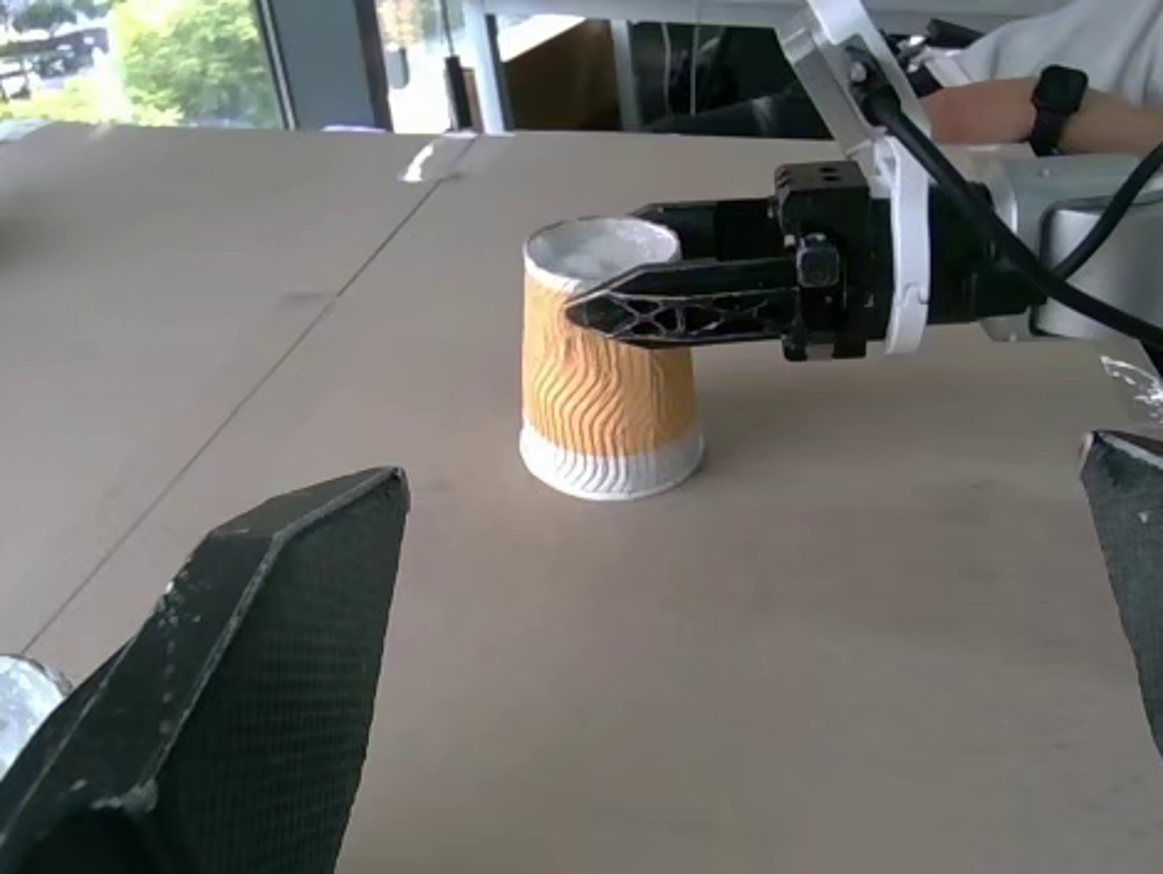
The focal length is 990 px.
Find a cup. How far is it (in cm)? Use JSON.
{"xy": [612, 434], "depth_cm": 35.7}
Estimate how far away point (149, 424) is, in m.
0.409
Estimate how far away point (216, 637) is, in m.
0.065
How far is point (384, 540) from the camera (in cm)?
9.6
